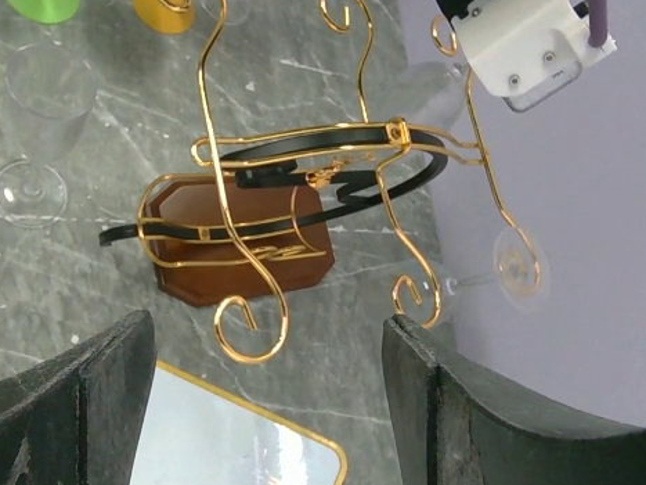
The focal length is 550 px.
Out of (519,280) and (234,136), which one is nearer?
(519,280)

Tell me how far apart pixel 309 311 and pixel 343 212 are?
0.13 metres

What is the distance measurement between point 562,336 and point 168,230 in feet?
1.44

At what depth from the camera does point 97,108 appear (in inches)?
21.98

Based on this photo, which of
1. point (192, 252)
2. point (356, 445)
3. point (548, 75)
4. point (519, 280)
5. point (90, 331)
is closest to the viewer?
point (548, 75)

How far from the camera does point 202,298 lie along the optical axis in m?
0.56

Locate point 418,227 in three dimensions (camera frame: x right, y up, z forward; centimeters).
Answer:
(13.0, 2.0, 75.9)

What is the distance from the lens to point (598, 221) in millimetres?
582

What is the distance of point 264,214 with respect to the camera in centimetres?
61.6

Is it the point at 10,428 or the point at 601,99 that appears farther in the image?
the point at 601,99

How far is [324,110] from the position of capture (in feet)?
2.38

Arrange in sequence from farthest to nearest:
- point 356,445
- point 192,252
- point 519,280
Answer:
point 356,445 → point 192,252 → point 519,280

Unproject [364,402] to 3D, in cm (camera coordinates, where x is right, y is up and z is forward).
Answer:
(4.8, -18.8, 64.0)

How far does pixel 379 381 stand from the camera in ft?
2.16

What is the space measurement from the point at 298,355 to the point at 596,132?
0.40 metres

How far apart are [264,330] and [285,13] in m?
0.43

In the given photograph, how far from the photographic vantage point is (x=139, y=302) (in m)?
0.53

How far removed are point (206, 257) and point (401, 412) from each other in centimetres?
46.0

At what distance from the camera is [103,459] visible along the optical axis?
100 millimetres

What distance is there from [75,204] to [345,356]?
0.34m

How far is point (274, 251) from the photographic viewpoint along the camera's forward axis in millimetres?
598

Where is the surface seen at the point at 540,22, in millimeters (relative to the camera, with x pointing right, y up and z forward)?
(113, 115, 293)

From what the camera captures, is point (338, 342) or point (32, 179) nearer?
point (32, 179)
